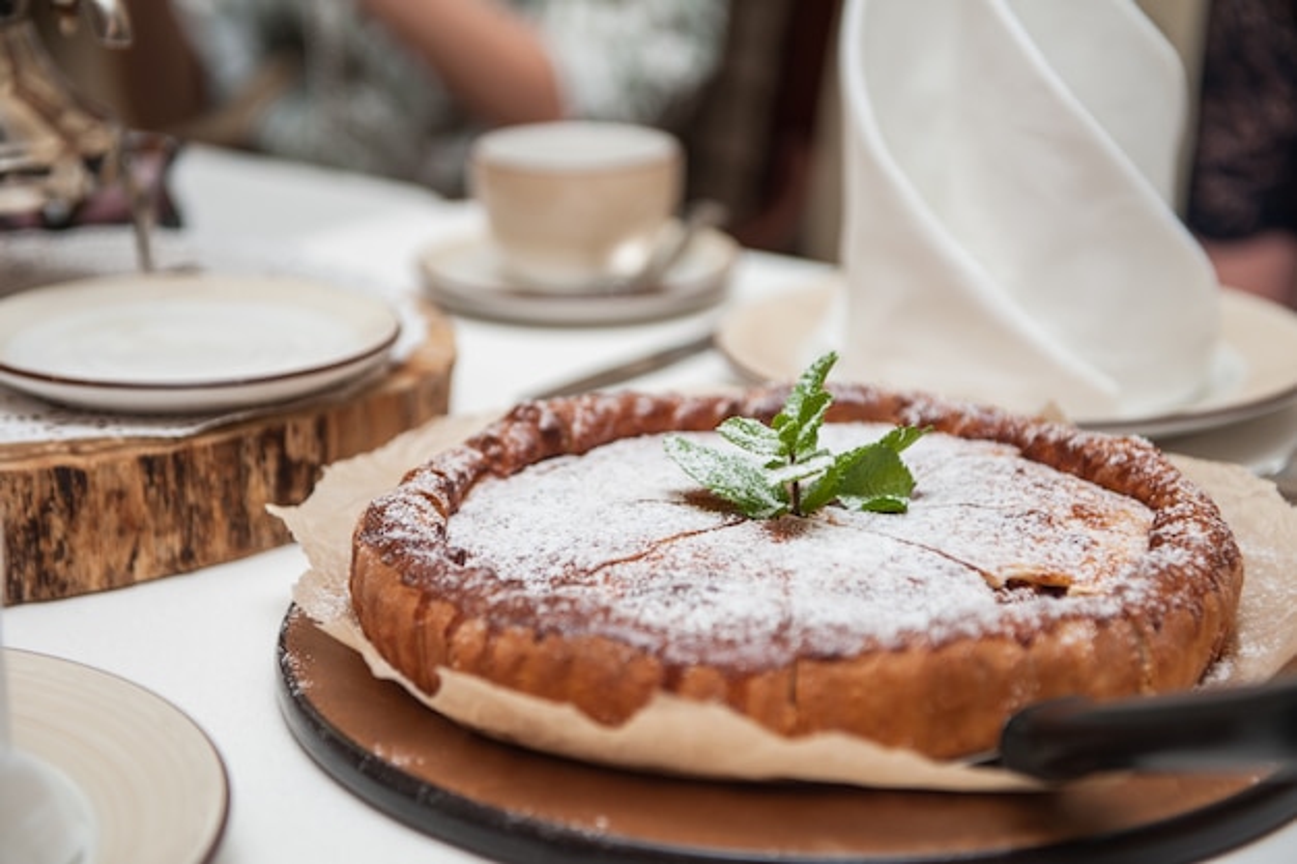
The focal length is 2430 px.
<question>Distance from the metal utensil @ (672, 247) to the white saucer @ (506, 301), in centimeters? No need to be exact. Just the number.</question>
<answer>12</answer>
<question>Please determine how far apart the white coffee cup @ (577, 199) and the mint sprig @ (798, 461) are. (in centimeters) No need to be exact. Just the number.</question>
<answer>39</answer>
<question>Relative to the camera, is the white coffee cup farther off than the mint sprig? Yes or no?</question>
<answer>yes</answer>
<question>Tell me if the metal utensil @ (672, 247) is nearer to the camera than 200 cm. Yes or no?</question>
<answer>yes</answer>
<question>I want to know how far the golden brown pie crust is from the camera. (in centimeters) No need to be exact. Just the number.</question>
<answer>67</answer>
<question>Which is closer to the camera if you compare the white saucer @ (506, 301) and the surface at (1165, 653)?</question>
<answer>surface at (1165, 653)</answer>
